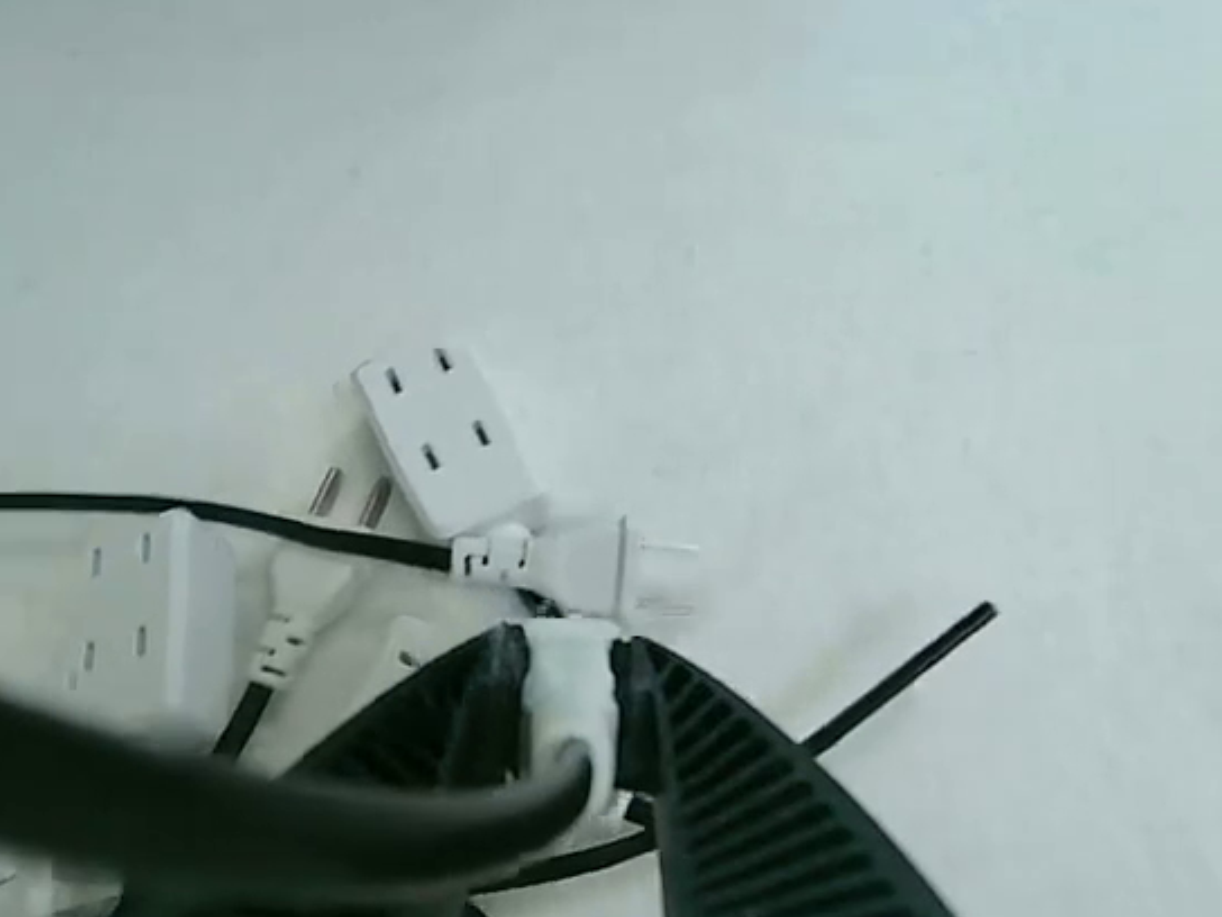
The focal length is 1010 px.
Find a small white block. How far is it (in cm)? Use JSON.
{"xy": [571, 697], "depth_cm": 12.6}
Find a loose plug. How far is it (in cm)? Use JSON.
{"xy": [603, 565], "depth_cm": 21.6}
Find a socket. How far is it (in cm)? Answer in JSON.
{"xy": [445, 439], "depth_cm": 22.3}
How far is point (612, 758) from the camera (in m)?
0.122
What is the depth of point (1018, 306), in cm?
24.8
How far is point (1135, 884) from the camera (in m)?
0.190
